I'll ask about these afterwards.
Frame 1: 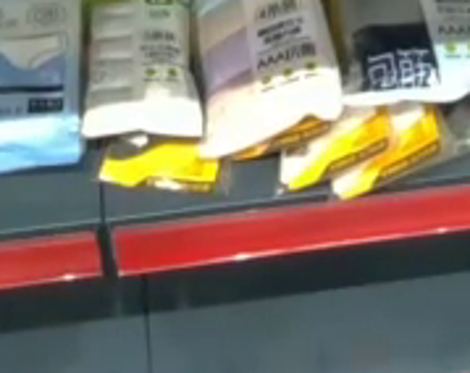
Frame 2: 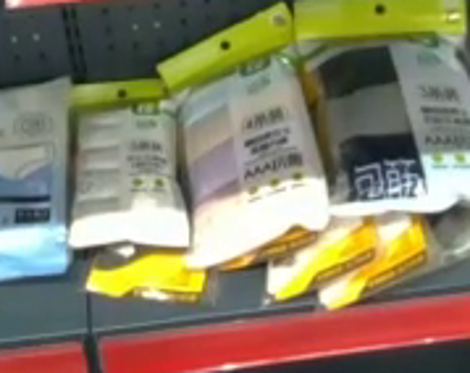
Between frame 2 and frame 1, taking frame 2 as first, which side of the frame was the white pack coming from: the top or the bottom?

the bottom

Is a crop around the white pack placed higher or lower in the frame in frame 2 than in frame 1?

lower

